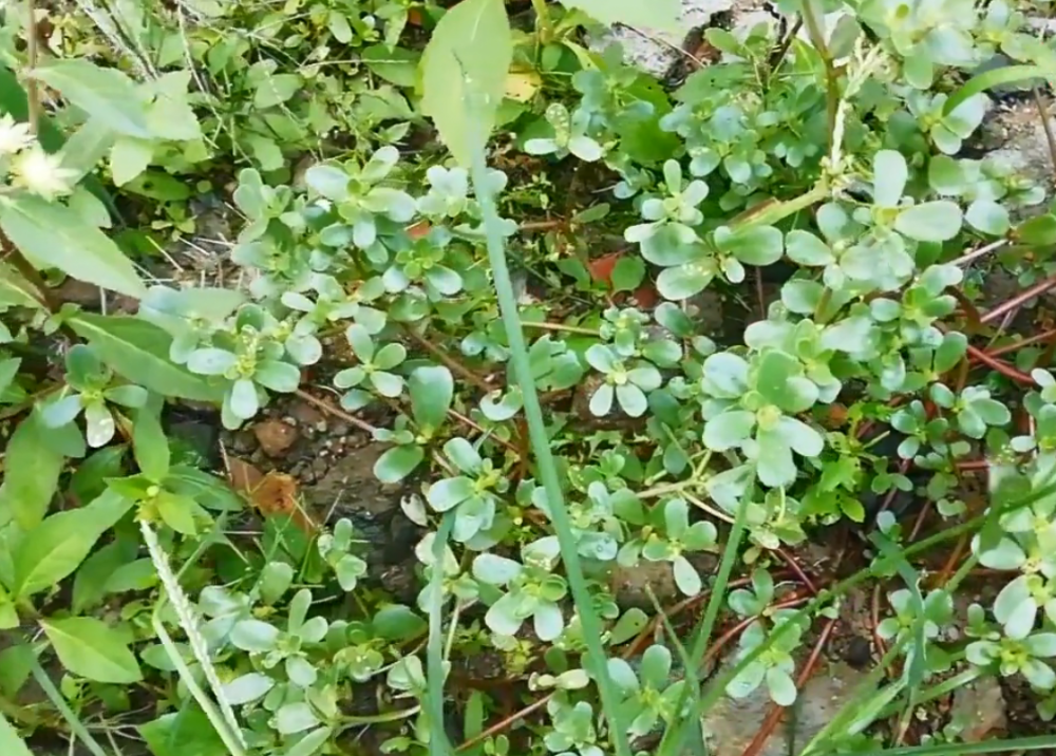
Q1. In this picture, how far from the camera is the grass blade at pixel 992,82?
A) 1.042 m B) 2.027 m C) 0.536 m
A1. C

Q2. In this picture, how far from the camera is the brown dry leaf at pixel 269,493?
A) 0.353 m B) 1.077 m C) 0.616 m D) 0.202 m
A2. C

Q3. In this picture, how far from the camera is the red-brown stem at pixel 450,361?
A) 0.399 m B) 0.191 m C) 0.577 m D) 0.276 m
A3. C

Q4. In this picture, how far from the camera is the broad green leaf at pixel 142,355?
A) 0.562 m B) 2.201 m C) 0.284 m D) 1.113 m
A4. A

